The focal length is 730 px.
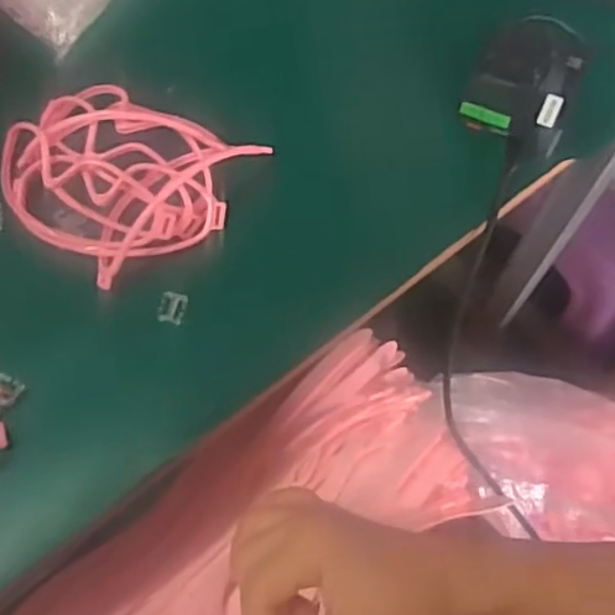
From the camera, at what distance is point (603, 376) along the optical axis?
3.674 ft

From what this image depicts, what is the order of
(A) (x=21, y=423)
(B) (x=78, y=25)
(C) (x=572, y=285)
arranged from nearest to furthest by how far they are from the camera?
(A) (x=21, y=423) → (B) (x=78, y=25) → (C) (x=572, y=285)

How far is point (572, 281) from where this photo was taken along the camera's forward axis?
1.053 metres

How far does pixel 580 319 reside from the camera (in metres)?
1.087

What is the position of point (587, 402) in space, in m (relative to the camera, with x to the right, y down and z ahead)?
(0.353, 0.120, 0.929)

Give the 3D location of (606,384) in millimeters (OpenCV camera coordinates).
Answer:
(456, 116, 1119)

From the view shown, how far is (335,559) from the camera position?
337 mm

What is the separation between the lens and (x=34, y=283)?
1.575ft

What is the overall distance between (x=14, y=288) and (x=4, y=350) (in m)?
0.044

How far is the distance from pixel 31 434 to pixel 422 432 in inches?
11.37

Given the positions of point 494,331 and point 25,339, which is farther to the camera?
point 494,331

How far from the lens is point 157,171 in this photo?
457mm

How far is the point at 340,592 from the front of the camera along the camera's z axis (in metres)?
0.327

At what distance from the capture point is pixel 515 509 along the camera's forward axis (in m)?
0.583

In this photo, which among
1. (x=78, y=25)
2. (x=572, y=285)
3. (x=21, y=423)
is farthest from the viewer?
(x=572, y=285)

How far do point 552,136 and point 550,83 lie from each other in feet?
0.114

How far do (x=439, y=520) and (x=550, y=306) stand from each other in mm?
640

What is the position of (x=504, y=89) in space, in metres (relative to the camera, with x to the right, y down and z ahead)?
(0.132, -0.146, 0.484)

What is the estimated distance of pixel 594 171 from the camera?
0.715 meters

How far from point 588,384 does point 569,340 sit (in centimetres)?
7.6

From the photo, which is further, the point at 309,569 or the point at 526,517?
the point at 526,517

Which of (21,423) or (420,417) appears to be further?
(420,417)

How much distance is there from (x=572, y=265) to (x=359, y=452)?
0.611 meters
